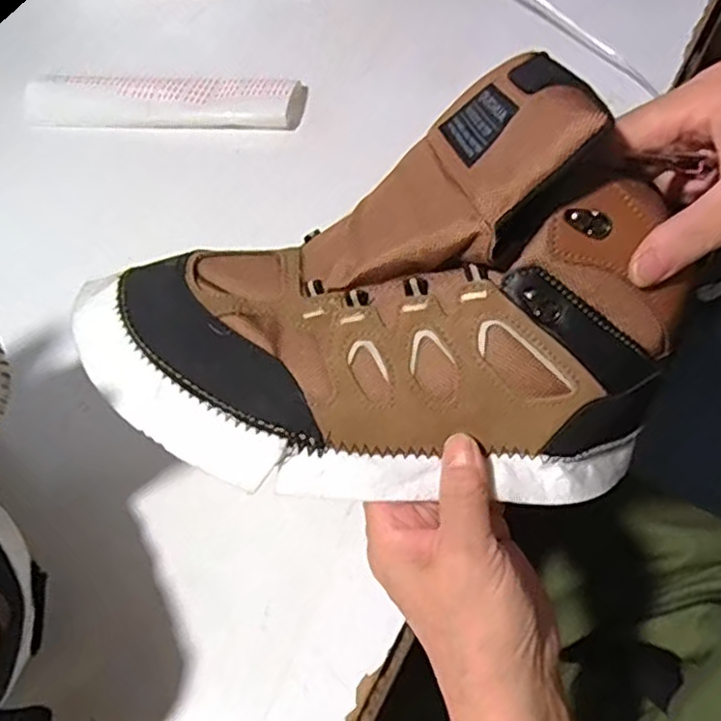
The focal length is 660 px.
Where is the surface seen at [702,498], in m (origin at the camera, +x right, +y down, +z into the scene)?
(0.574, 0.232, 1.107)

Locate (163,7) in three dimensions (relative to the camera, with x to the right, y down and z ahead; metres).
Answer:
(-0.182, -0.326, 0.608)

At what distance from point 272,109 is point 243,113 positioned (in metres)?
0.024

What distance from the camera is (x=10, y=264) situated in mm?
469

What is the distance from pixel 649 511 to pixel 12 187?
1.807 feet

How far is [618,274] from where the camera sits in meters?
0.273

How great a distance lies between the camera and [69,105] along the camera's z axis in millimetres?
523

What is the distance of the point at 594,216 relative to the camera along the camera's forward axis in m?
0.264

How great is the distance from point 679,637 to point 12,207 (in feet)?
1.792

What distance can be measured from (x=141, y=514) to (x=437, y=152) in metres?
0.255

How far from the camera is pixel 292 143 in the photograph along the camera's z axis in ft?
1.703

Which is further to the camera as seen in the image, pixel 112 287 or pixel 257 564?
pixel 257 564

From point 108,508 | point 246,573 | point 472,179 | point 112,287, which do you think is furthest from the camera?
point 108,508

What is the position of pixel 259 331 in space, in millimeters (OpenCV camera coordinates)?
(-46, -13, 299)

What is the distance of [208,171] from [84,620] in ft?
1.065

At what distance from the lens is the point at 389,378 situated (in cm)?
28.3

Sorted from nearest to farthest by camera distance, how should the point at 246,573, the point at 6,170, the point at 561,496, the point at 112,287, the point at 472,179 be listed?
the point at 472,179 → the point at 561,496 → the point at 112,287 → the point at 246,573 → the point at 6,170

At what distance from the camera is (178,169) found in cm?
50.7

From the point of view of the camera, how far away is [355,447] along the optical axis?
0.933 ft

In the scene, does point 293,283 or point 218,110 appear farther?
point 218,110

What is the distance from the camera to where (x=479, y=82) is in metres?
0.294

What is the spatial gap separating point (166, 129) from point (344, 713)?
0.427 metres
